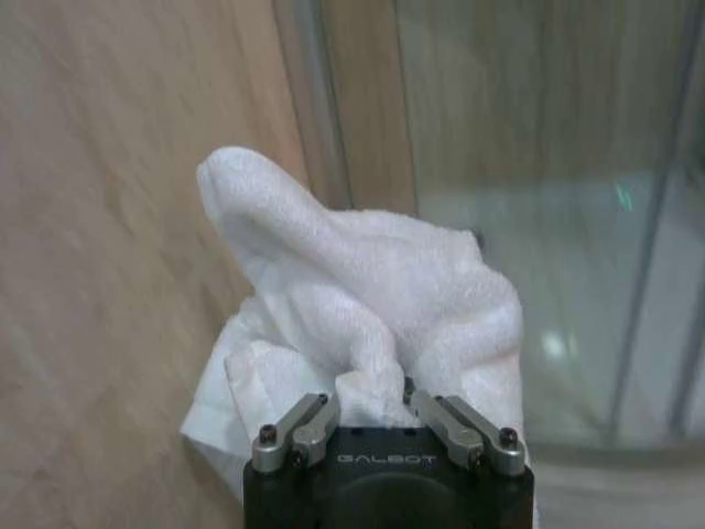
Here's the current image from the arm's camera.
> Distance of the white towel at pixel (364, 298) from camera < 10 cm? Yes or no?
No.
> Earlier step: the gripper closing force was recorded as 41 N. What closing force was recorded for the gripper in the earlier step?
41 N
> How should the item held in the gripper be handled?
Keep a firm grip on the fabric and move it slowly so that it does not snag.
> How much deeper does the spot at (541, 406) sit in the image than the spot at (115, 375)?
35.0 cm.
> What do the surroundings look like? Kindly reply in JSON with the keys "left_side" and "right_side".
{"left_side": "brownish, wood-toned surface", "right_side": "transparent, glass-like panel with reflections"}
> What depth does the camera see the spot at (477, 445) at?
13.1 cm.
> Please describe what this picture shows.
A black and grey robotic gripper is holding a bunched-up white cloth in front of a brownish surface and a transparent glass-like panel.
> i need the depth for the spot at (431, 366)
20.6 cm.
